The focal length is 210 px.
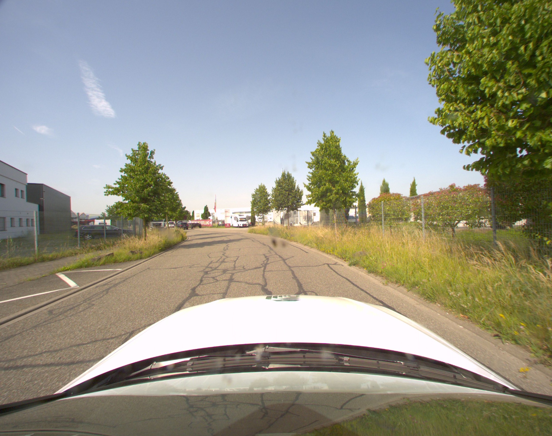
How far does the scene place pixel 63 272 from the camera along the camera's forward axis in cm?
659

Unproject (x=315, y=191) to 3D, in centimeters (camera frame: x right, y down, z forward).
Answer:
(175, -125, 1024)

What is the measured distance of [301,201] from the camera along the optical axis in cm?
1843

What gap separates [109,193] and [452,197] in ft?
49.9

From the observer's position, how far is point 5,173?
24.3 metres

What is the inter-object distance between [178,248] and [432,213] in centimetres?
1284

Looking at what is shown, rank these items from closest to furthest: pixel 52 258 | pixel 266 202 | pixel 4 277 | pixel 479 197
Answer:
pixel 4 277 < pixel 479 197 < pixel 52 258 < pixel 266 202

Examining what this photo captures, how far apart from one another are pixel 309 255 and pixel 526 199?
19.9ft

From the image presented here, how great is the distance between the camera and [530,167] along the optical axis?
2.50 m

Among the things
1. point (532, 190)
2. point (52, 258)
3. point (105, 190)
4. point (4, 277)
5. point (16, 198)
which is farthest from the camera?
point (16, 198)

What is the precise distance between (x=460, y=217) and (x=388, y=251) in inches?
153

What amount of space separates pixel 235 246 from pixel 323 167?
6256mm

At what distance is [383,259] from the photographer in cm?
548

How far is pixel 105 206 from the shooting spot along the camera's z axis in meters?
63.3

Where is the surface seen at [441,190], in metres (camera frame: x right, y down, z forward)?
(6.65, -1.06, 8.51)

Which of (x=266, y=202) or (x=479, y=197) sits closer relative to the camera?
(x=479, y=197)

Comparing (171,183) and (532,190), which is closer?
(532,190)

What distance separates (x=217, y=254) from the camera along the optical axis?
352 inches

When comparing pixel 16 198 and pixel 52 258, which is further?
pixel 16 198

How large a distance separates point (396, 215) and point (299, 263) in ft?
23.4

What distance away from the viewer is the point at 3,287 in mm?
5146

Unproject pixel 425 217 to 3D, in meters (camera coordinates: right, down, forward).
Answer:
(6.12, 0.04, 8.68)

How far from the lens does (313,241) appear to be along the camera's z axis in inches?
412
